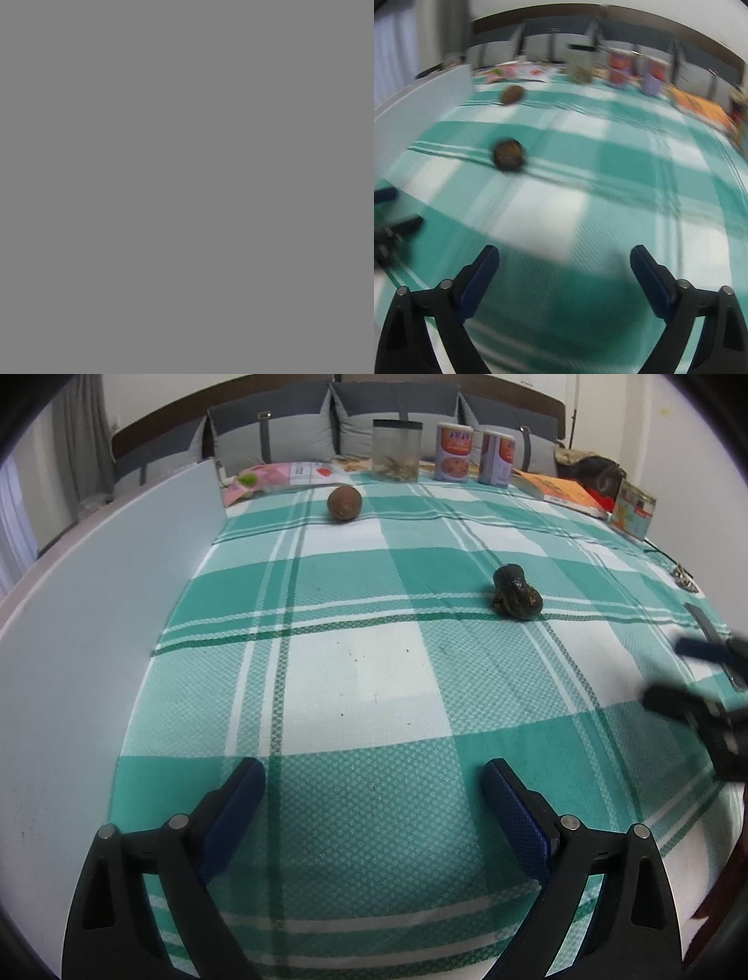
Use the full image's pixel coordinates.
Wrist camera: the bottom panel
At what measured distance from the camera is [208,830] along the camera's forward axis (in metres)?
0.065

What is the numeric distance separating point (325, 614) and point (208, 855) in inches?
5.83

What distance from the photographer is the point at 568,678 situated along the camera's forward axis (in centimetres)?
14.2

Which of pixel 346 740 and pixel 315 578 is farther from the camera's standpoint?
pixel 315 578

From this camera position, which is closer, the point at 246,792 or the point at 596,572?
the point at 246,792

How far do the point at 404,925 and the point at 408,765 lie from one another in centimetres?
6.7

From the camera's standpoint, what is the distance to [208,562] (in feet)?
0.783

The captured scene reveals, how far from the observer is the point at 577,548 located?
0.266 m

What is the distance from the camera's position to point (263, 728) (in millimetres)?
128

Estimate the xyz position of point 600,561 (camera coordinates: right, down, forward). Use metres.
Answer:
(0.292, -0.153, 0.253)

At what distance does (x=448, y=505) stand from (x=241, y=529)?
0.865ft

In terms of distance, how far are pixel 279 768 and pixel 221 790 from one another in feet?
0.110

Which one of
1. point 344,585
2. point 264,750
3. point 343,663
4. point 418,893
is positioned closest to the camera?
point 418,893

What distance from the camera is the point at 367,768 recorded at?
0.116 metres

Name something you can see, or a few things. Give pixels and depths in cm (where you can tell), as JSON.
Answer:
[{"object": "clear jar", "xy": [396, 451]}, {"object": "white board", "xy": [94, 634]}, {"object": "pink packet", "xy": [277, 474], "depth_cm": 35.5}, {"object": "orange book", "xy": [560, 490], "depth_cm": 41.3}]

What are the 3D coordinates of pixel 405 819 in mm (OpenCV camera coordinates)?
(14, 53, 102)

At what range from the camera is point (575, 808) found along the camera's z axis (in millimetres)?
96

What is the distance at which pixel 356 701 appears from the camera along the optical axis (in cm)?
13.7
